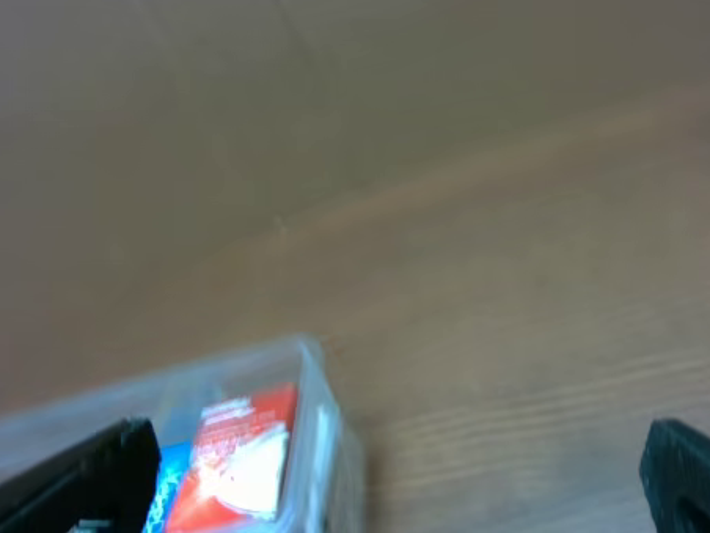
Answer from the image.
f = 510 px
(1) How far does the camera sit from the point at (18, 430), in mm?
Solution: 398 mm
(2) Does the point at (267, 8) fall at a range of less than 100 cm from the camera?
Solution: yes
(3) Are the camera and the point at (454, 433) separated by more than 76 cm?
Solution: no
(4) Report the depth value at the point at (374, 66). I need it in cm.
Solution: 57.8 cm
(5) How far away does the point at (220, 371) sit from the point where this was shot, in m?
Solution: 0.365 m
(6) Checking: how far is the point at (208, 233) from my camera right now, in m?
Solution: 0.725 m
